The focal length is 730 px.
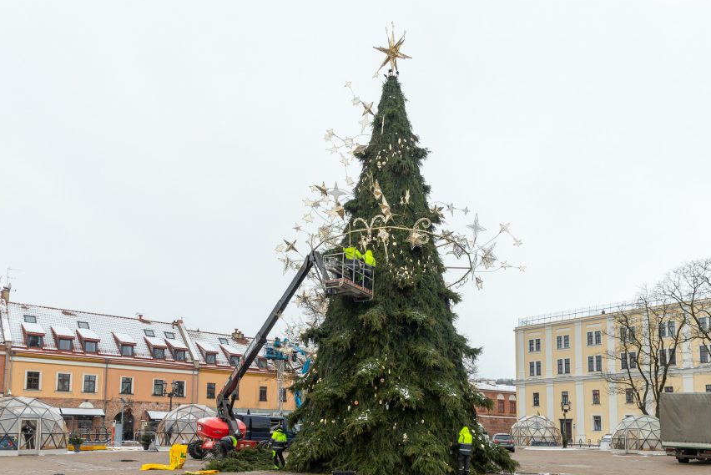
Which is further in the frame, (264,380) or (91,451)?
(264,380)

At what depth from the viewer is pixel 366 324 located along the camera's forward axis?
21.7 meters

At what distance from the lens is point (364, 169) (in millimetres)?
24490

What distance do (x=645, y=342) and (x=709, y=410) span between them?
37.2 metres

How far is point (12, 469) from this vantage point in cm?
2376

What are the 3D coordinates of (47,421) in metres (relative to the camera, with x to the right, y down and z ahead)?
(-15.34, 9.17, 36.72)

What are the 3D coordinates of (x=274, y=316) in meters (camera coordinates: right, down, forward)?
(-2.72, 2.68, 24.85)

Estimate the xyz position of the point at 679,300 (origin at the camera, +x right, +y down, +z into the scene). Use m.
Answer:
(20.17, 3.94, 45.38)

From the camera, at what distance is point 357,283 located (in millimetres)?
21846

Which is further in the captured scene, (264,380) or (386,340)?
(264,380)

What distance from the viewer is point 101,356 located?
5564 cm

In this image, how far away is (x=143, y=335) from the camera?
60.9 metres

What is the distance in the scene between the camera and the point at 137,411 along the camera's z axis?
56.0 meters

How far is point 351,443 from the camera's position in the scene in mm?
20899

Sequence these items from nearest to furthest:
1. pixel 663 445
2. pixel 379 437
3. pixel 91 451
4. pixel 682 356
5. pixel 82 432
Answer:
pixel 379 437, pixel 663 445, pixel 91 451, pixel 82 432, pixel 682 356

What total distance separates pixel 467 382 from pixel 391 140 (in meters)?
8.16

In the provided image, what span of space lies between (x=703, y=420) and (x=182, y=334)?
45.2 metres

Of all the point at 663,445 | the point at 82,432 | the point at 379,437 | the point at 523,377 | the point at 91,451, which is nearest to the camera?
the point at 379,437

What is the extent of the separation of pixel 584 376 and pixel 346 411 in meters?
53.6

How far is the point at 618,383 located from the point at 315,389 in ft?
156

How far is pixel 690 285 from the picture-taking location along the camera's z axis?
44.3 m

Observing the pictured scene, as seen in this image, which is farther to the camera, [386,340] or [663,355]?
[663,355]

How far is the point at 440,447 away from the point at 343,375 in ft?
11.6
